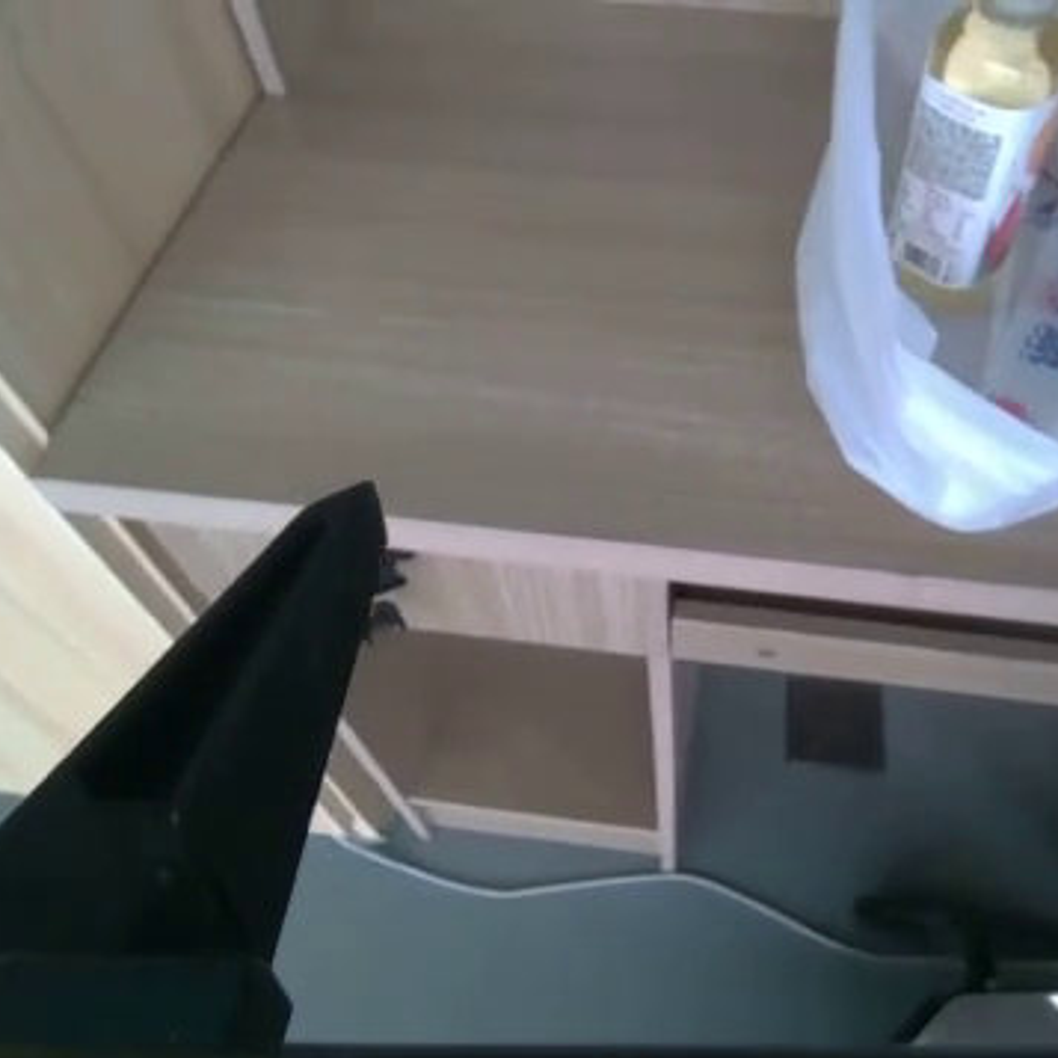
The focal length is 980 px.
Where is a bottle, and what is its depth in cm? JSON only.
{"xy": [1003, 57], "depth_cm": 43.9}
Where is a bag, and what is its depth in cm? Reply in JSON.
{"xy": [1015, 366], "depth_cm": 51.6}
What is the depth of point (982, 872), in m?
1.09
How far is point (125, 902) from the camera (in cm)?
7.4
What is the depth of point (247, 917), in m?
0.09
